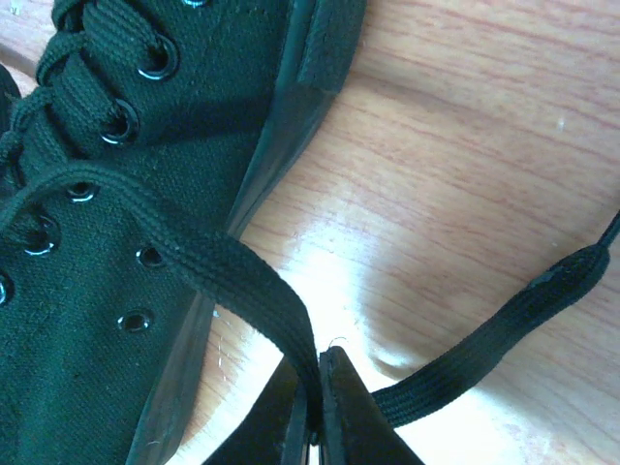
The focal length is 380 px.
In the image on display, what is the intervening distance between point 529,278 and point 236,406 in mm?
111

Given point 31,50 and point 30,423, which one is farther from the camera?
point 31,50

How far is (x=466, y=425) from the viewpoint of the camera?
0.358 feet

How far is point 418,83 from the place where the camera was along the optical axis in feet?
0.332

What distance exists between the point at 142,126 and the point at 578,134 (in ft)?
0.326

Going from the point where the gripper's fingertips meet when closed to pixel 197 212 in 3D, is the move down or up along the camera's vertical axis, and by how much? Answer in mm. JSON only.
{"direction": "up", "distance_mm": 39}

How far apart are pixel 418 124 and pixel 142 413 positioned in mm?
118

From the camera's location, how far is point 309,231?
0.120 meters

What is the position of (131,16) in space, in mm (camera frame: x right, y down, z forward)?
(-35, -43, 74)

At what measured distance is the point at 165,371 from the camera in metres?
0.116

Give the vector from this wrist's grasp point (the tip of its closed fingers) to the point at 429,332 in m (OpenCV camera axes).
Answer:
(0.033, -0.005, 0.014)

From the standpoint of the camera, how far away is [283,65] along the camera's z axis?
0.281ft

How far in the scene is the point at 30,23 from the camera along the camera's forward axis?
0.161 m

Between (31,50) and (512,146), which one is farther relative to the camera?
(31,50)

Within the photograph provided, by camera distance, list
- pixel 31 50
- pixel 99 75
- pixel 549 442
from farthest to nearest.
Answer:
pixel 31 50, pixel 549 442, pixel 99 75

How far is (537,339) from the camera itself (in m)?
0.098

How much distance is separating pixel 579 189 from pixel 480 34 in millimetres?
45

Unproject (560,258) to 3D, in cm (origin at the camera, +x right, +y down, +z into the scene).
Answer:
(6.2, 0.7, 9.3)

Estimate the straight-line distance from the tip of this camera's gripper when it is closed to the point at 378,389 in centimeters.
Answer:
3.5

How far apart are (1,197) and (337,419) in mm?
87

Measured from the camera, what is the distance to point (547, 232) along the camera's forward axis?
94 millimetres

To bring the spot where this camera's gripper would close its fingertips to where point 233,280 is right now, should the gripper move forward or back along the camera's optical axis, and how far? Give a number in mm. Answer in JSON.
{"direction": "back", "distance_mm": 29}

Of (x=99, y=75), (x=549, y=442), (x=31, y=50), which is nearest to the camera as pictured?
(x=99, y=75)

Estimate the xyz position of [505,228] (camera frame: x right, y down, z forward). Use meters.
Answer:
(0.050, -0.001, 0.098)

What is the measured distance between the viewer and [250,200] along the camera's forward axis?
0.352ft

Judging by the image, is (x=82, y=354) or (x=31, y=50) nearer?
(x=82, y=354)
